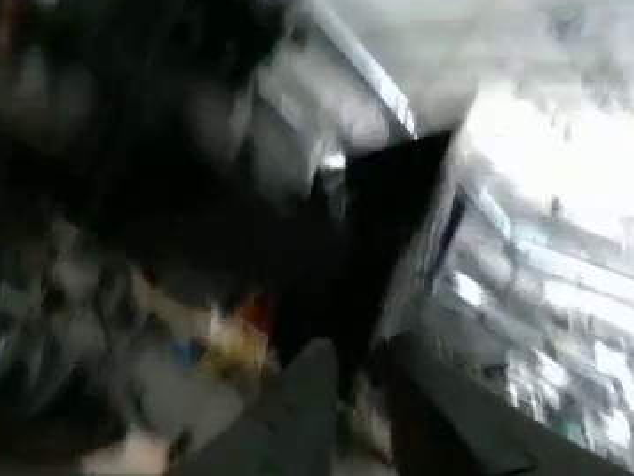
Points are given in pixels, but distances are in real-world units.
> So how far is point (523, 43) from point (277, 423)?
Roughly 140.0 inches in a straight line.
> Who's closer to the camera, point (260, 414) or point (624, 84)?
point (260, 414)
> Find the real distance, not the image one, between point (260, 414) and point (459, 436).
My estimate is 1.0 inches.
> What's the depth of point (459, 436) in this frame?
That's 2.6 inches.
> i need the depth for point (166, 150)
That's 6.7 inches.
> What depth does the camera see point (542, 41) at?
Around 124.4 inches.
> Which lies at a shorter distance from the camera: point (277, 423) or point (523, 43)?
I'd say point (277, 423).
